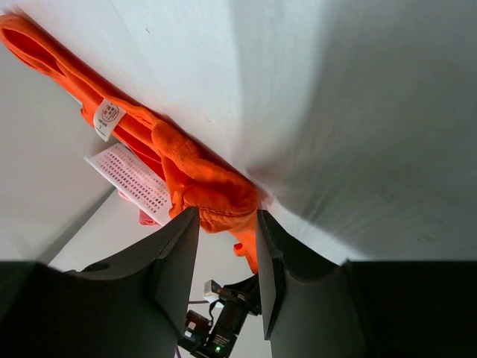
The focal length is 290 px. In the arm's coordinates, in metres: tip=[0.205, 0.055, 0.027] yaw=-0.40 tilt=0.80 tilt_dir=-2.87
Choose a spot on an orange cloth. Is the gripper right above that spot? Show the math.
Orange cloth: at (201, 183)
Spot straight below the gripper: (254, 182)
Offset right in the image: about -0.024 m
Offset up in the image: about -0.012 m
Image right, in the arm's axes = (cos(yaw), sin(yaw)) = (cos(-0.40), sin(-0.40)) = (0.921, -0.389)
Image up, in the arm's axes = (-sin(yaw), cos(yaw)) = (0.389, 0.921)
Move = offset right * image right + offset up * image up = -0.024 * (0.921, -0.389) + (-0.012) * (0.389, 0.921) = (-0.027, -0.002) m
New position = tip + move = (0.205, 0.055) + (-0.027, -0.002) = (0.178, 0.053) m
Distance to move = sqrt((-0.027)^2 + (-0.002)^2) = 0.027 m
Lined up (within 0.02 m)? 0.027 >= 0.02, so no
